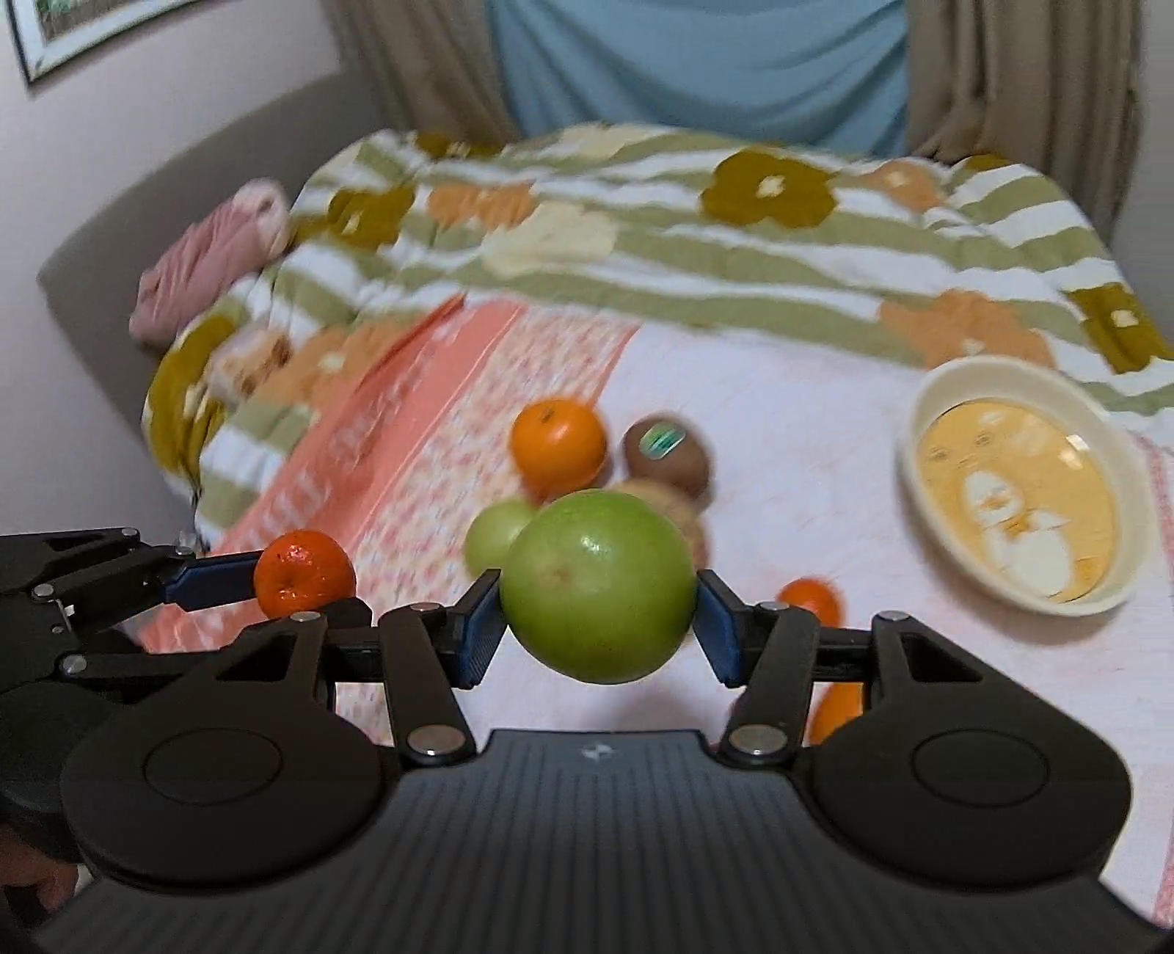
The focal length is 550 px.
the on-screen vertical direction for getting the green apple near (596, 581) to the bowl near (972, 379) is up
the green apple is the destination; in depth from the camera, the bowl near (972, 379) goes closer
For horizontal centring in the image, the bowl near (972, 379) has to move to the left.
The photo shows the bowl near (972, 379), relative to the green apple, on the right.
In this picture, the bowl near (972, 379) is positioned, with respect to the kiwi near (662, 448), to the right.
